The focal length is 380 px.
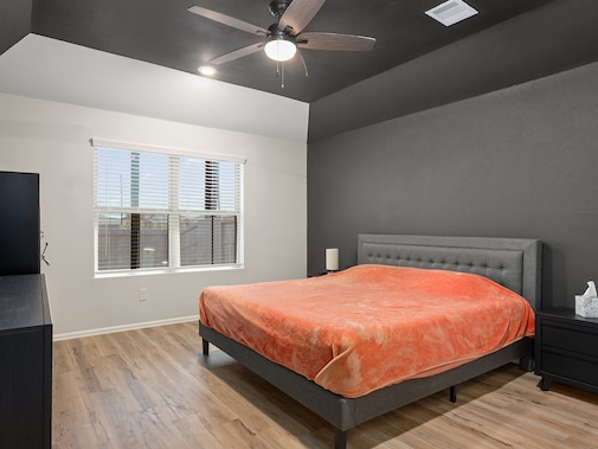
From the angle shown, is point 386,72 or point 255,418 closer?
point 255,418

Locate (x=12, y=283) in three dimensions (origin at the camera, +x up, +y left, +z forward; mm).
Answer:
(-371, 1796, 2373)

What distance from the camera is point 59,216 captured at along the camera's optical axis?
4.01 metres

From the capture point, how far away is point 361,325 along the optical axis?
7.25 feet

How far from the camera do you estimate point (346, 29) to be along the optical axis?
10.0 ft

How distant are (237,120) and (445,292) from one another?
330 centimetres

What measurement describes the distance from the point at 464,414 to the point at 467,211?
2055mm

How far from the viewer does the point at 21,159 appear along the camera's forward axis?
12.5ft

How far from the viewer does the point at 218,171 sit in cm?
518

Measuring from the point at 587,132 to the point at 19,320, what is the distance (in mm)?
3876

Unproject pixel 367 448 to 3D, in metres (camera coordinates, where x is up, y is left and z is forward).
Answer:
(-1.25, -0.38, 2.11)

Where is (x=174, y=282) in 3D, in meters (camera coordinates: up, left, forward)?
(-0.73, 1.56, 4.76)

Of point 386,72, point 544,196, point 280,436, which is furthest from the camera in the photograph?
point 386,72

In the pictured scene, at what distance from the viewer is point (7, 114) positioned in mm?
3725

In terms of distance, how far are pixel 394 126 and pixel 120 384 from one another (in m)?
3.92

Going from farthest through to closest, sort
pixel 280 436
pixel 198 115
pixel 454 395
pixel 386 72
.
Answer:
pixel 198 115 → pixel 386 72 → pixel 454 395 → pixel 280 436

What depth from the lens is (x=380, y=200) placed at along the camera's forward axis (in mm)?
4810

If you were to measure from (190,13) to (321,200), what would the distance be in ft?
10.9

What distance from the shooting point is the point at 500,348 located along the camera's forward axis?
9.49ft

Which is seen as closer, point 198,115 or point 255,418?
point 255,418

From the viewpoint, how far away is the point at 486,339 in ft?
9.00

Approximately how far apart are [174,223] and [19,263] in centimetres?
205

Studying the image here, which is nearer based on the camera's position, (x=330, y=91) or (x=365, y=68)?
(x=365, y=68)
